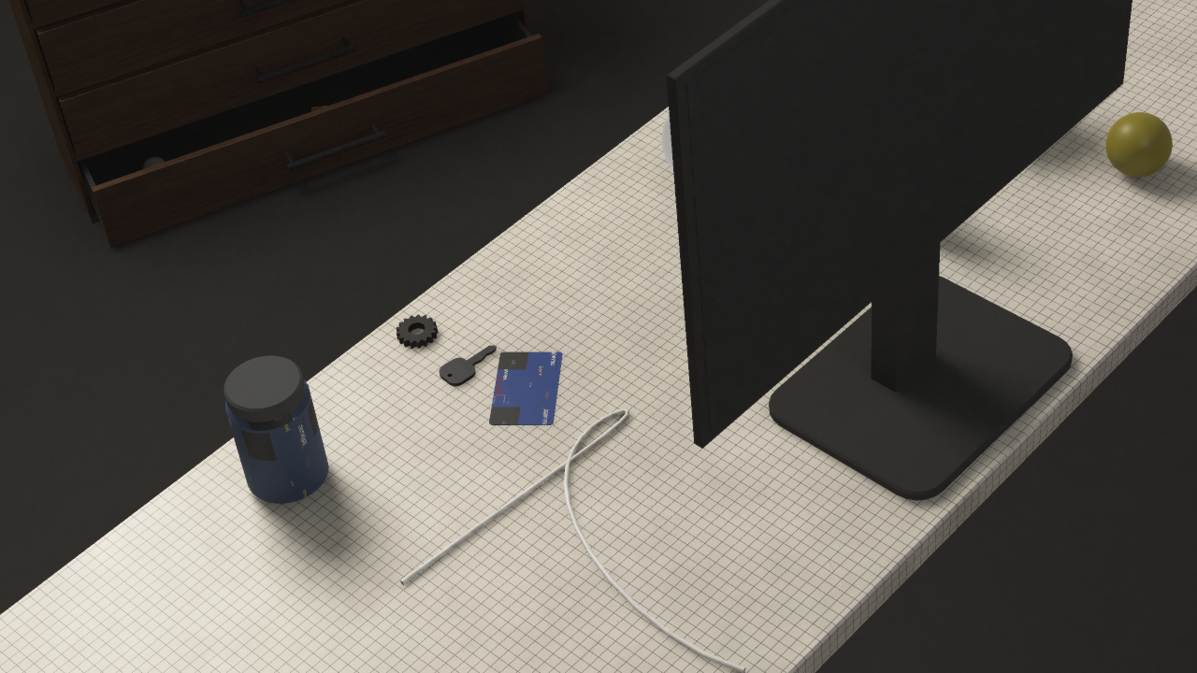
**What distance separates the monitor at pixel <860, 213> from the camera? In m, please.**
Depth: 1.54m.

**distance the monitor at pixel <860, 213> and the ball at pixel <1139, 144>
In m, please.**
Approximately 0.45m.

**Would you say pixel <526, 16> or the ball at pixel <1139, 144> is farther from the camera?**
Pixel <526, 16>, I'd say.

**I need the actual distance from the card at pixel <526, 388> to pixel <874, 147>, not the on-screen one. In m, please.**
0.42m

